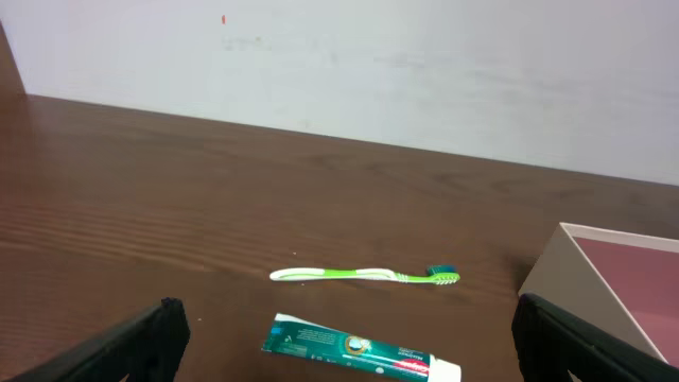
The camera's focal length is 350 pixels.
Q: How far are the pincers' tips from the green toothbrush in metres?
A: 0.249
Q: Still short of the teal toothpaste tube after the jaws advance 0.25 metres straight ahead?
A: No.
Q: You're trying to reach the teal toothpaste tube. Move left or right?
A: right
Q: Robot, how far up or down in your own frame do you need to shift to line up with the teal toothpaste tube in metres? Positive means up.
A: -0.142
